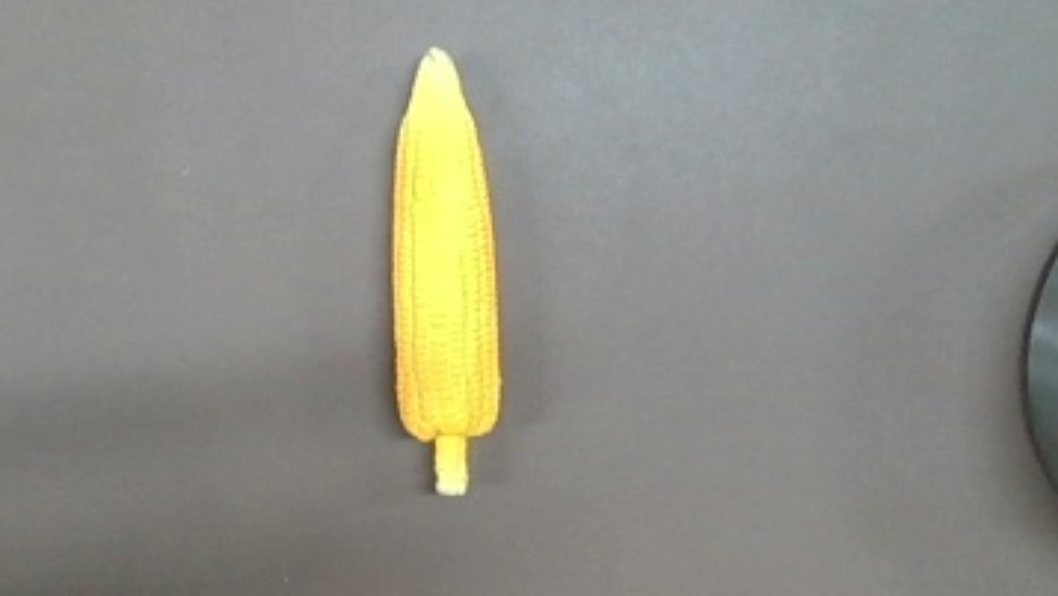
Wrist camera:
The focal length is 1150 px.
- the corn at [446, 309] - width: 4 centimeters
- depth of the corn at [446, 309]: 53 centimeters
